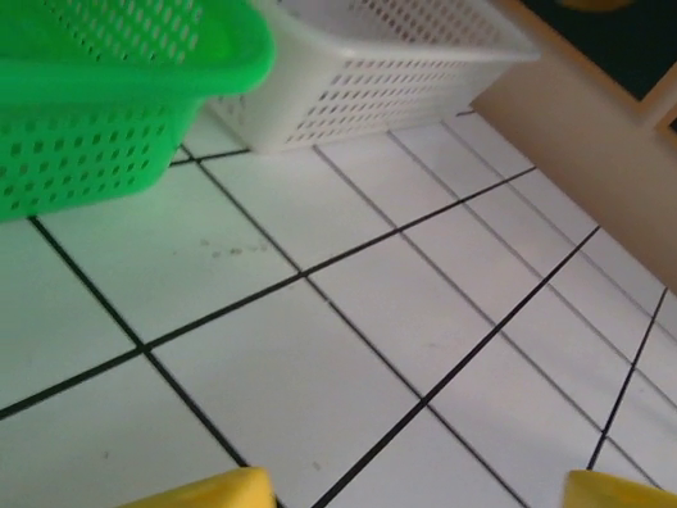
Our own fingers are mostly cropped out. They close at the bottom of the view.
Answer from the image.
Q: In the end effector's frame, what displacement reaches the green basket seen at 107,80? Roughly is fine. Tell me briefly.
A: Should be 100mm to the left, 67mm up and 110mm forward.
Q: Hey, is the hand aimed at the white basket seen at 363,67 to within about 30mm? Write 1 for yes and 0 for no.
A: 0
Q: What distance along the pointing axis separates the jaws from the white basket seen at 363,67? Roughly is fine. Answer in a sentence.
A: The white basket seen at 363,67 is 253mm ahead.
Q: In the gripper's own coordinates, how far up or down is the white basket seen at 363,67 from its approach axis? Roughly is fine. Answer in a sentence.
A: The TCP, moving up or down in the gripper frame to center on the white basket seen at 363,67, needs to go 69mm up.
